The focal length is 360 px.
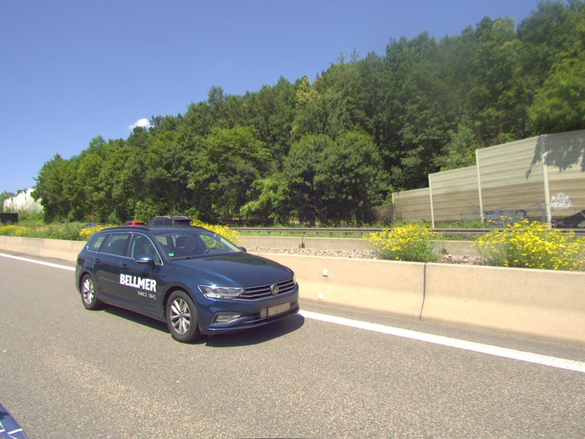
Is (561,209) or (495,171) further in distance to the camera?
(495,171)

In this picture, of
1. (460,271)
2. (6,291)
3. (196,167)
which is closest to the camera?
(460,271)

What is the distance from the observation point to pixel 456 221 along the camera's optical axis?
2693 centimetres

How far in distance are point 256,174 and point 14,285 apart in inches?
1325

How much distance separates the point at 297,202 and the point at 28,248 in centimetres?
2469

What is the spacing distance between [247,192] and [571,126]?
28.3m

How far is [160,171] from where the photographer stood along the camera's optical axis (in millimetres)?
46408

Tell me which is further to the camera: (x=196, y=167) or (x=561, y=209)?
(x=196, y=167)

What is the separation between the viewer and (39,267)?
12945 mm

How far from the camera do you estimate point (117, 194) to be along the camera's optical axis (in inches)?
2188

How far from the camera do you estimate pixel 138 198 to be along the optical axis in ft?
190

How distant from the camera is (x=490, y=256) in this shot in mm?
6827

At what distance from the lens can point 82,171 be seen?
6602 centimetres

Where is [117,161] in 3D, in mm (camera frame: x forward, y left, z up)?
(57910, 28421, 9187)

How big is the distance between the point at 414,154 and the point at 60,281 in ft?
142

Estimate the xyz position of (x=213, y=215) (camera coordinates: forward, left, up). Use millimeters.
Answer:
(45104, 9908, 504)

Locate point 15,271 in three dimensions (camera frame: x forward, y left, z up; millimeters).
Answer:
(11648, 9156, -1687)

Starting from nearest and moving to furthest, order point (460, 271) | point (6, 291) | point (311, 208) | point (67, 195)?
1. point (460, 271)
2. point (6, 291)
3. point (311, 208)
4. point (67, 195)

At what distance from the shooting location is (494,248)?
5922 mm

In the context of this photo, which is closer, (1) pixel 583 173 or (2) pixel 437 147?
(1) pixel 583 173

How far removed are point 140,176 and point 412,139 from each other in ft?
132

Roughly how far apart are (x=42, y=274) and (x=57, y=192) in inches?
3127

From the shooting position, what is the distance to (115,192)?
55763mm
